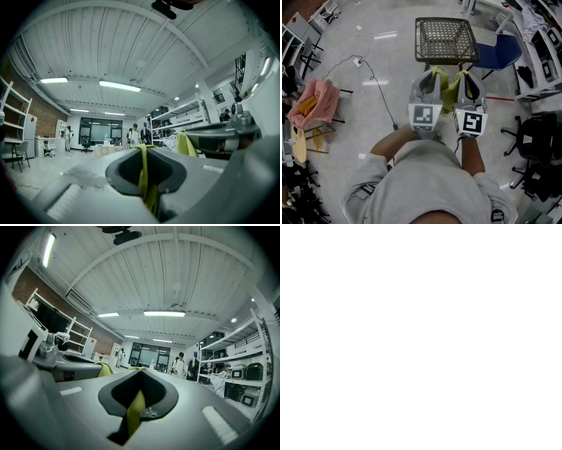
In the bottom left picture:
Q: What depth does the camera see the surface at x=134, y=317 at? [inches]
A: 112.2 inches or so.
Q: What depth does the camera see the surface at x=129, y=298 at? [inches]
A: 74.4 inches or so.
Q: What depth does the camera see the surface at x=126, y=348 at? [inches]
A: 227.0 inches or so.
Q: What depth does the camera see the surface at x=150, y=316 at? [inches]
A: 99.6 inches or so.
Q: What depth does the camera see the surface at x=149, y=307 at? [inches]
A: 83.1 inches or so.
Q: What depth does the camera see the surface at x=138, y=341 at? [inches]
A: 218.4 inches or so.
